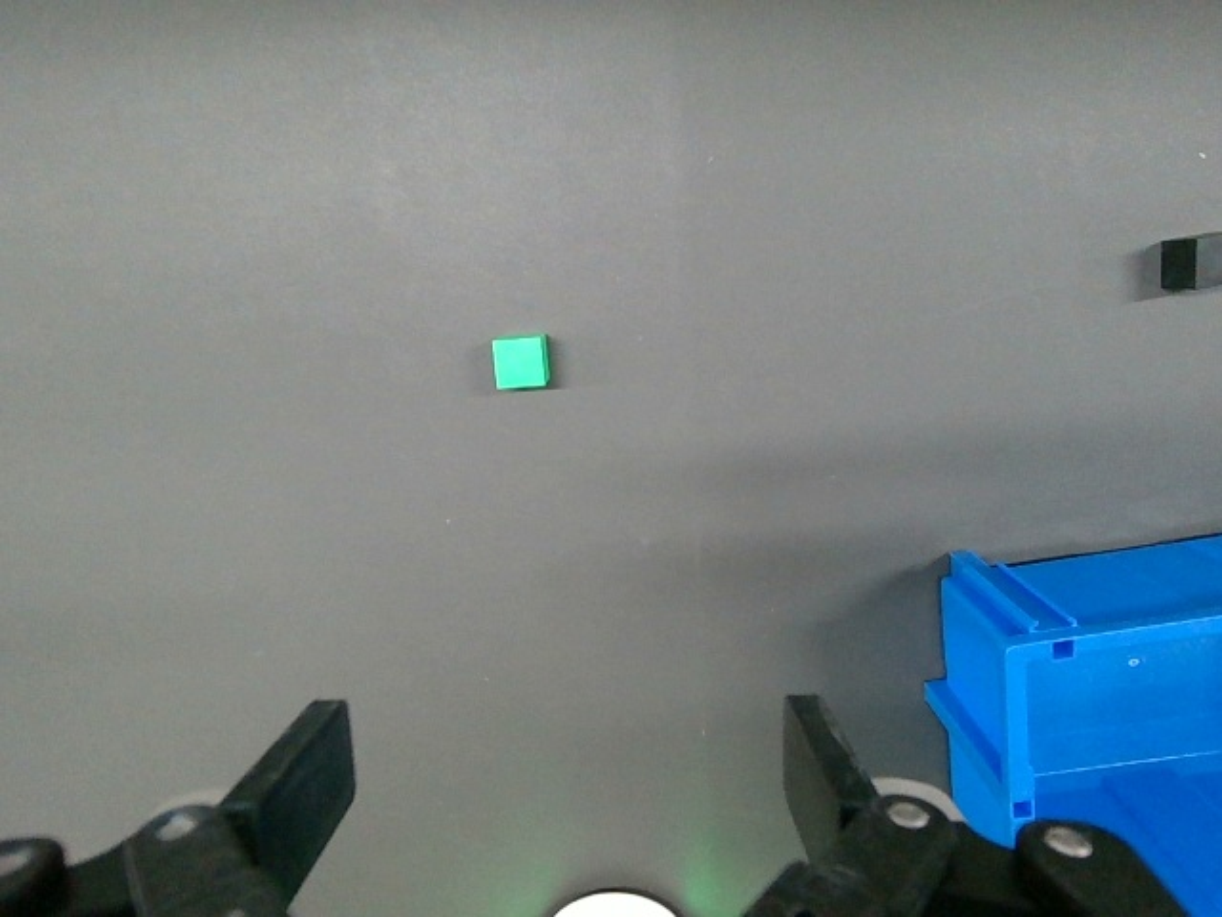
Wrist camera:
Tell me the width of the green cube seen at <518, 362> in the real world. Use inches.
1.6 in wide.

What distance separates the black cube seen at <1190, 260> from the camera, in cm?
I'd estimate 52.9 cm.

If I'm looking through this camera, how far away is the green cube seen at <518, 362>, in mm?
I'd estimate 532 mm.

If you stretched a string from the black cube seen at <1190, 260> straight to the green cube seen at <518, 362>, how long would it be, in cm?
It comes to 49.0 cm.

